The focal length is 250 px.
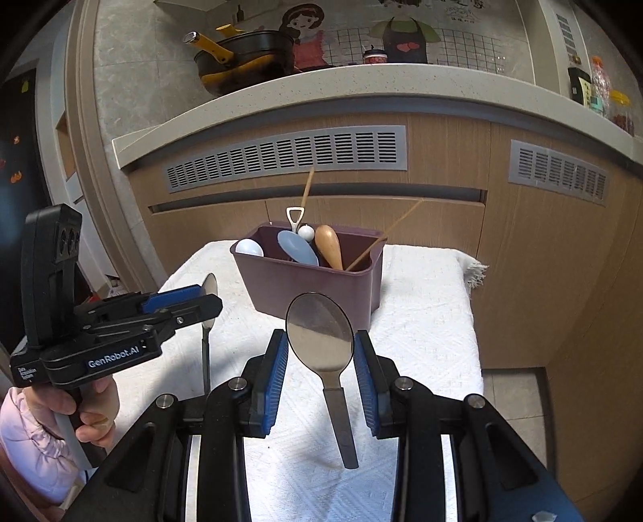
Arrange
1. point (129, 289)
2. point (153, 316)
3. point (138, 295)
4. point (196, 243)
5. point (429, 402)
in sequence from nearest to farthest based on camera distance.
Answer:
point (429, 402) < point (153, 316) < point (138, 295) < point (196, 243) < point (129, 289)

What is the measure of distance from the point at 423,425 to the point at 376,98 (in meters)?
0.43

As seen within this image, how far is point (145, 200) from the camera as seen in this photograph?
24.08 inches

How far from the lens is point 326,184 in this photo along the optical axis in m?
0.45

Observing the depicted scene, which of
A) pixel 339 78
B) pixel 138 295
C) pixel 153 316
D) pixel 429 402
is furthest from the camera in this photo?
pixel 339 78

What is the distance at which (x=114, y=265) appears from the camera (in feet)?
2.19

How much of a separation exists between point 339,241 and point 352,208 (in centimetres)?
17.0

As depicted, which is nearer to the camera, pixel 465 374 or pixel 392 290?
pixel 465 374

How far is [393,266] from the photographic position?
0.41 meters

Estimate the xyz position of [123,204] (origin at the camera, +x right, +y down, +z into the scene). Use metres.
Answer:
(-0.623, -0.217, 0.581)

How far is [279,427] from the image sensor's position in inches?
8.45

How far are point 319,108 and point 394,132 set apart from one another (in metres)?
0.13

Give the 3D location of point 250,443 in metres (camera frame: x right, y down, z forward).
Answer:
(-0.070, 0.172, 0.200)

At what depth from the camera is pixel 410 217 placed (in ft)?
1.42

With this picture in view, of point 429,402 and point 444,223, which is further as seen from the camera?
point 444,223

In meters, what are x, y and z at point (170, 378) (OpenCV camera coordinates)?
(-0.202, 0.143, 0.269)

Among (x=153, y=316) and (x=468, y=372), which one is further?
(x=468, y=372)

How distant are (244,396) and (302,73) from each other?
0.43 meters

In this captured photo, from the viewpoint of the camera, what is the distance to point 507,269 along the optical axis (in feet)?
1.36

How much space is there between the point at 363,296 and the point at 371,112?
30.6cm

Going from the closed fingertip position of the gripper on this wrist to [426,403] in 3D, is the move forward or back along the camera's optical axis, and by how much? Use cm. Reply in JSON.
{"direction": "back", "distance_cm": 6.6}

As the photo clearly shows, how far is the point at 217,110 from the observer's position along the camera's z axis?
377 mm

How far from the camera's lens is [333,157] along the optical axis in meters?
0.41

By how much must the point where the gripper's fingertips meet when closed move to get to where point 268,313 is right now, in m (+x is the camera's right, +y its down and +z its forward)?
(-0.076, 0.023, 0.224)

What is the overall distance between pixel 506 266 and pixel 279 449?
1.697ft

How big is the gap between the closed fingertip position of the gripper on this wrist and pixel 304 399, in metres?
0.15

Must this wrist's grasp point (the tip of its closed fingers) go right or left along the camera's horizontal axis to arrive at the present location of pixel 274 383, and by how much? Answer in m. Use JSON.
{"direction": "left", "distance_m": 0.018}
